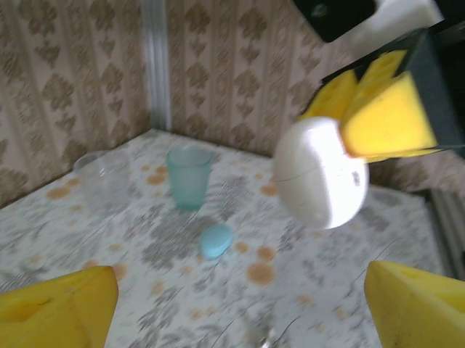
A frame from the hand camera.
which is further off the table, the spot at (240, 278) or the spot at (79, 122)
The spot at (79, 122)
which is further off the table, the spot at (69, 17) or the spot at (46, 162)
The spot at (69, 17)
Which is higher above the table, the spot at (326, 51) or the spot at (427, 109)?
The spot at (427, 109)
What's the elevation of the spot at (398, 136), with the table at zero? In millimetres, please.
285 millimetres
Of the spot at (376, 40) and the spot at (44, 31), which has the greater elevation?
The spot at (376, 40)
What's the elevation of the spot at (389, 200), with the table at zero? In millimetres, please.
0 millimetres
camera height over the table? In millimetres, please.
329 millimetres
